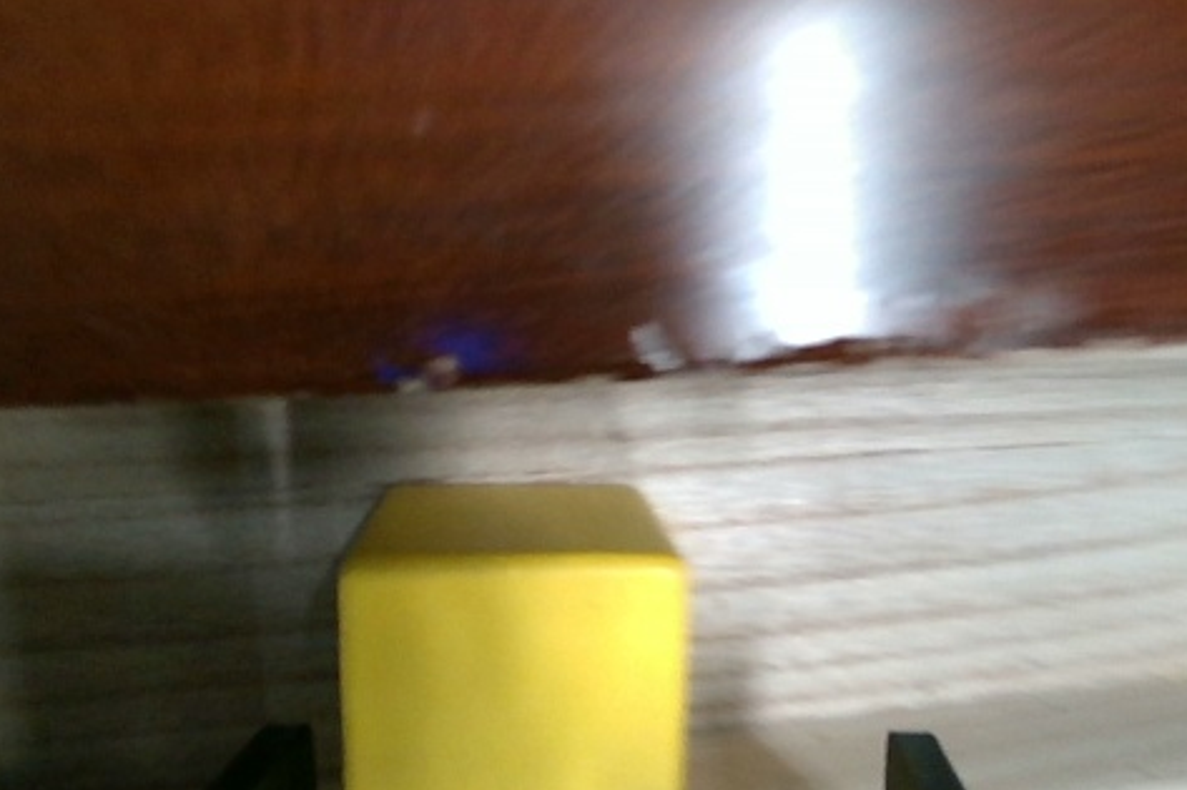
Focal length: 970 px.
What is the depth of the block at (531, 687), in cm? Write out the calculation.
Real size ≈ 4.5 cm
Opposite edges: (340, 687), (688, 687)
Apparent size = 688 − 340 = 348 px
Depth = focal length × real size / apparent size = 970 × 4.5 / 348 = 12.5 cm
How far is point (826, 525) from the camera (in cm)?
19.7
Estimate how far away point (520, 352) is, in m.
0.095
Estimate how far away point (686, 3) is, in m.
0.094
